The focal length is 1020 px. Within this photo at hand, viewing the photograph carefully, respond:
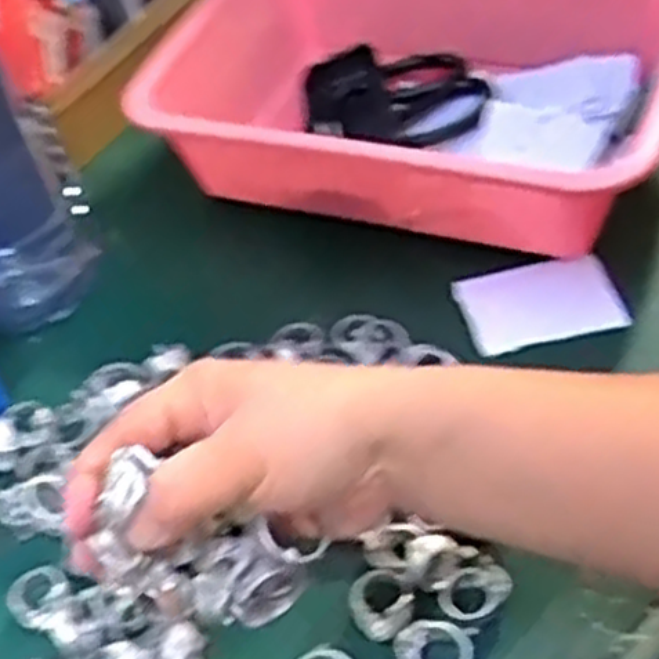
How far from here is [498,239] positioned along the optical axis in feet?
1.834

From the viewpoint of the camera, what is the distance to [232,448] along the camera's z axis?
13.25 inches

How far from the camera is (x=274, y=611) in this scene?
0.378 m

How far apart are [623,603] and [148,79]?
14.71 inches

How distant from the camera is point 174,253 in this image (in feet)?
2.189

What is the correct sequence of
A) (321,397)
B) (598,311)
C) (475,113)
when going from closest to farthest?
(321,397)
(598,311)
(475,113)

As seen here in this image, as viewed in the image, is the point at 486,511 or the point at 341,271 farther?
the point at 341,271

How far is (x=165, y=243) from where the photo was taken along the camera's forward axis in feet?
2.186

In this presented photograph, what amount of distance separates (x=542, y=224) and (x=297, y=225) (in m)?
0.157

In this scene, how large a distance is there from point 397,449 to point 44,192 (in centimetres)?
30.5

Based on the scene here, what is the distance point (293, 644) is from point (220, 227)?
30.1 cm

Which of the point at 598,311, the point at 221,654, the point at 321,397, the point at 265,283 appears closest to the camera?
the point at 321,397

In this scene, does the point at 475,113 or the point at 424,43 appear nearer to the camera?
the point at 475,113

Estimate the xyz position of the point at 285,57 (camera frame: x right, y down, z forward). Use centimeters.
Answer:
(-3.0, -18.4, 69.6)

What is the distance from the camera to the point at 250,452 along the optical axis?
0.335 meters

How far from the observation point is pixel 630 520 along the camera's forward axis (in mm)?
346

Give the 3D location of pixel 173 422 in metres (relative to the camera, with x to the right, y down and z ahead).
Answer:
(-0.055, 0.033, 0.358)

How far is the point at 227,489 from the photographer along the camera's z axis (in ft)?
1.097

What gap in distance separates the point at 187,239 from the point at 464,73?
8.00 inches

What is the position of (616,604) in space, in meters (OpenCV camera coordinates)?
(0.119, 0.114, 0.424)

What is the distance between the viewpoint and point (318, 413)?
13.51 inches

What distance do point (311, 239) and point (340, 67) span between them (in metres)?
0.107
